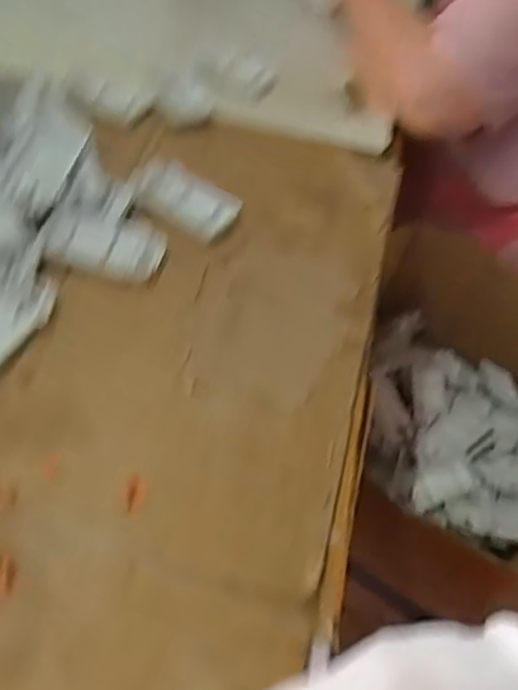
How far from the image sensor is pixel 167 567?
0.401 meters

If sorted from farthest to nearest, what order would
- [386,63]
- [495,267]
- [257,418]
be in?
1. [495,267]
2. [386,63]
3. [257,418]

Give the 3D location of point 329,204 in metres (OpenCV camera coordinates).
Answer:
(0.060, -0.120, 0.626)

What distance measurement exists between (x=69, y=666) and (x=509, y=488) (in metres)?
0.529

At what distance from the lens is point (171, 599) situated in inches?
15.42

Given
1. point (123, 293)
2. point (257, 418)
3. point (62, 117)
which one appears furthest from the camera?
point (62, 117)

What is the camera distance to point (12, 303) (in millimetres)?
512

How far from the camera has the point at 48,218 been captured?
564mm

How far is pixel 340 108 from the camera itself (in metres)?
0.738

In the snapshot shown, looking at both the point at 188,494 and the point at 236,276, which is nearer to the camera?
the point at 188,494

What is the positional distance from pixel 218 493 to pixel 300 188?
0.994 ft

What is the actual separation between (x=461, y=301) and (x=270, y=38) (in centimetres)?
38.5

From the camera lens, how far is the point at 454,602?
692 mm

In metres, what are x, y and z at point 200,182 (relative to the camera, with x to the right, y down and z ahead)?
(-0.049, -0.135, 0.605)

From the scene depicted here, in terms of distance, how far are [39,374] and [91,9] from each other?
25.19 inches

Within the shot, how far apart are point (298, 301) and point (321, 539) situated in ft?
0.662

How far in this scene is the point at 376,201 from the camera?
633 millimetres

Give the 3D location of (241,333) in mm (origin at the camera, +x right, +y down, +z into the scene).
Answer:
(-13, -8, 529)

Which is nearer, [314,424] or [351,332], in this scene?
[314,424]

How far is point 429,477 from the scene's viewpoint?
0.760 metres

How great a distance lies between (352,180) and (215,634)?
16.31 inches

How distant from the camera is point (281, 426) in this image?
0.480 meters
